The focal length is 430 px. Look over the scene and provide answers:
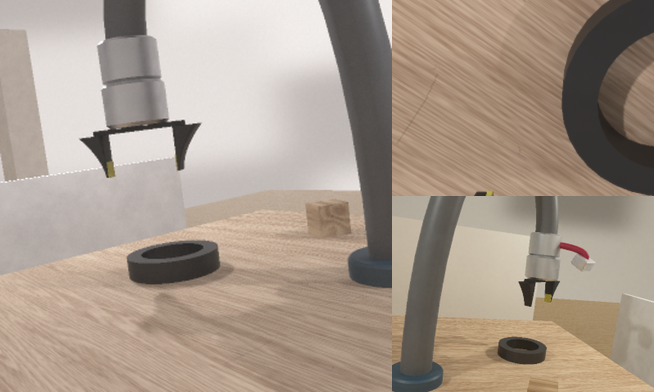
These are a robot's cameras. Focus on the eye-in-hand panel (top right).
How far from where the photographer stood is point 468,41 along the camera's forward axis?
0.227 metres

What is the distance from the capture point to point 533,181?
0.258 metres

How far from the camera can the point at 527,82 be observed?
232 mm

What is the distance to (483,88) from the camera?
0.237m

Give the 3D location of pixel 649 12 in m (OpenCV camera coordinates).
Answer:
(0.055, -0.038, 0.185)

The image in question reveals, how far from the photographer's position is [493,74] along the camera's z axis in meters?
0.233

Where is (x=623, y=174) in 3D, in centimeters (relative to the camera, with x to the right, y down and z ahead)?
(5.3, 4.0, 22.1)

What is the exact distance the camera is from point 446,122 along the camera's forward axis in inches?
9.77

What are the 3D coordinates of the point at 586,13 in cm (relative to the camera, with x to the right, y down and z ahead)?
(3.2, -4.2, 21.3)

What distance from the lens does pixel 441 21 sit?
8.82 inches

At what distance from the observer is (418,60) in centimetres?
23.4

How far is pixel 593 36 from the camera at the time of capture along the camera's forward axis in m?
0.193
